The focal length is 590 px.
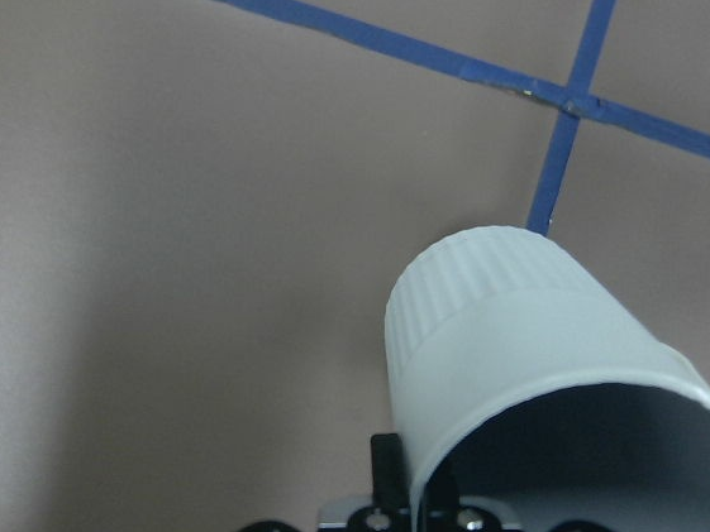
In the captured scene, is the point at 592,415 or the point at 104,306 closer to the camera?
the point at 592,415

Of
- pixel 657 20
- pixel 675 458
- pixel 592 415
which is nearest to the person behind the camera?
pixel 675 458

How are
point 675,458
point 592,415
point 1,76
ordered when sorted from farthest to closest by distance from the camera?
point 1,76
point 592,415
point 675,458

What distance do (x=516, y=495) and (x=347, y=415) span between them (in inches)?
3.10

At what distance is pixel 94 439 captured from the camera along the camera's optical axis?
229mm

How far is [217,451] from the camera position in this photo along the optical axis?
23.5 centimetres

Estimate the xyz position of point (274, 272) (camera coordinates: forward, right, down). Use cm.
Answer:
(23.5, -3.2, 0.3)

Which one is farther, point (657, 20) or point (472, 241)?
point (657, 20)

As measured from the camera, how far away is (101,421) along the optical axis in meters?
0.229

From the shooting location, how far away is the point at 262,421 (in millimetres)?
237

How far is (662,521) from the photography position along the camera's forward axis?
0.161 metres

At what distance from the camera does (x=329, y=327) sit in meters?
0.239

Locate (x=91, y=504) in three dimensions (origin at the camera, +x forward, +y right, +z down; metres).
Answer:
(0.230, -0.103, 0.094)

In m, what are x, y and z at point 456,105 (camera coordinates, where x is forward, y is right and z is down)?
(0.241, 0.042, -0.066)

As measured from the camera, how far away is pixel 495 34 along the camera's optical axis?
0.241 meters

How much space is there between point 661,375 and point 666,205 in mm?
149

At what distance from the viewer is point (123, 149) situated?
0.225 metres

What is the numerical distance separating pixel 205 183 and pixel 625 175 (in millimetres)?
177

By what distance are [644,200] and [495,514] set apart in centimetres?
18.6

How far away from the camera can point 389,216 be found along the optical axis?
24.0 centimetres

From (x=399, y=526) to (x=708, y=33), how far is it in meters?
0.253

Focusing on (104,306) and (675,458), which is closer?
(675,458)

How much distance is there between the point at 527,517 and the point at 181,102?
0.623 feet
